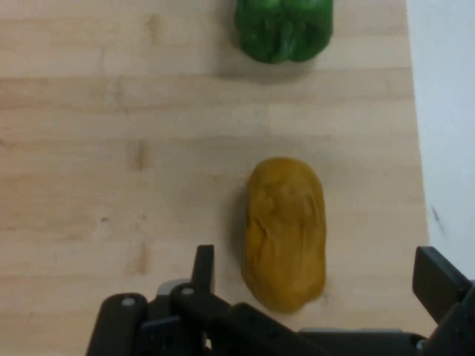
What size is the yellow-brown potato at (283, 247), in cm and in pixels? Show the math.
Physical size ~ 9.2 cm
Edge pixels: (283, 312), (285, 157)
Apparent size = sqrt((285 - 283)**2 + (312 - 157)**2) = 155 px
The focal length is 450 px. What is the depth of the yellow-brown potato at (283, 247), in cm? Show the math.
Distance = focal length * physical size / apparent size = 450 * 9.2 / 155 = 26.7 cm
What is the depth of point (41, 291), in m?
0.307
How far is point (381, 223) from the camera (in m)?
0.307
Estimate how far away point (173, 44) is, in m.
0.333
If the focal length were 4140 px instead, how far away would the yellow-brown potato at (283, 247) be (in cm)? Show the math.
Distance = focal length * physical size / apparent size = 4140 * 9.2 / 155 = 245.7 cm
